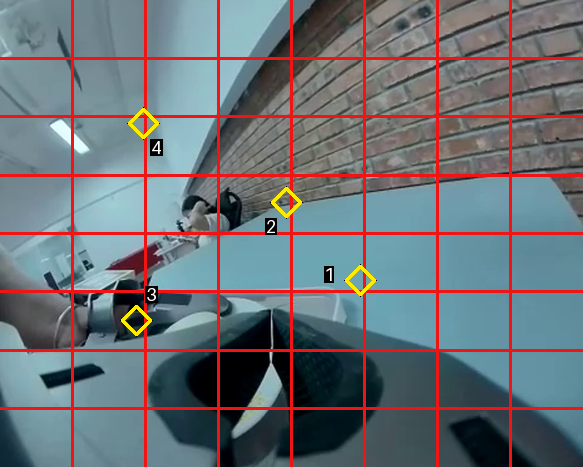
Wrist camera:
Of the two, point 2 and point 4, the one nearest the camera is point 2.
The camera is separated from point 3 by 139 millimeters.
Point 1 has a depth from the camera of 253 millimeters.
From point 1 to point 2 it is 884 millimeters.
